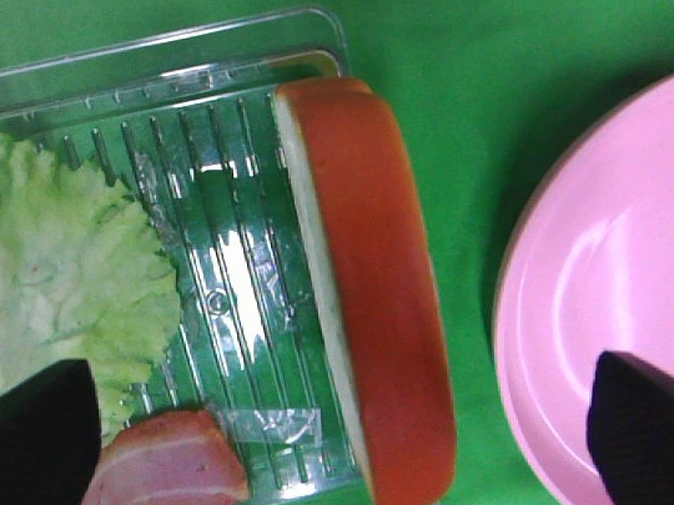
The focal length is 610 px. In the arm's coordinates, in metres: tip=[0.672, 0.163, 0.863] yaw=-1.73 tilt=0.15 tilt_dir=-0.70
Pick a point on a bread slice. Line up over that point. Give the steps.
Bread slice: at (352, 182)
Going straight down, the gripper lands at: (342, 398)
Offset right in the image: about 0.001 m
Offset up in the image: about 0.044 m
Image right, in the arm's axes = (cos(yaw), sin(yaw)) = (cos(-1.73), sin(-1.73)) = (-0.159, -0.987)
Image up, in the arm's axes = (-sin(yaw), cos(yaw)) = (0.987, -0.159)
Move = offset right * image right + offset up * image up = 0.001 * (-0.159, -0.987) + 0.044 * (0.987, -0.159) = (0.043, -0.008) m
Target = tip + move = (0.672, 0.163) + (0.043, -0.008) = (0.715, 0.155) m
Distance to move = sqrt(0.043^2 + (-0.008)^2) = 0.044 m
Lined up to begin with (within 0.02 m)? 0.044 >= 0.02, so no
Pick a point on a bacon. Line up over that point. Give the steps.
Bacon: at (169, 466)
Going straight down, the gripper lands at: (342, 398)
Offset right in the image: about -0.058 m
Offset up in the image: about -0.093 m
Image right, in the arm's axes = (cos(yaw), sin(yaw)) = (cos(-1.73), sin(-1.73)) = (-0.159, -0.987)
Image up, in the arm's axes = (-sin(yaw), cos(yaw)) = (0.987, -0.159)
Move = offset right * image right + offset up * image up = -0.058 * (-0.159, -0.987) + (-0.093) * (0.987, -0.159) = (-0.083, 0.072) m
Target = tip + move = (0.672, 0.163) + (-0.083, 0.072) = (0.589, 0.235) m
Distance to move = sqrt((-0.083)^2 + 0.072^2) = 0.110 m
Lined up to begin with (within 0.02 m)? 0.110 >= 0.02, so no
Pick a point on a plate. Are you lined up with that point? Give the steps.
Plate: at (624, 261)
Going straight down, the gripper lands at: (342, 398)
Offset right in the image: about 0.125 m
Offset up in the image: about -0.005 m, ignoring height (the point only appears above the landing spot because of the viewpoint)
Image right, in the arm's axes = (cos(yaw), sin(yaw)) = (cos(-1.73), sin(-1.73)) = (-0.159, -0.987)
Image up, in the arm's axes = (-sin(yaw), cos(yaw)) = (0.987, -0.159)
Move = offset right * image right + offset up * image up = 0.125 * (-0.159, -0.987) + (-0.005) * (0.987, -0.159) = (-0.025, -0.123) m
Target = tip + move = (0.672, 0.163) + (-0.025, -0.123) = (0.647, 0.040) m
Distance to move = sqrt((-0.025)^2 + (-0.123)^2) = 0.126 m
Lined up (within 0.02 m)? 0.126 >= 0.02, so no
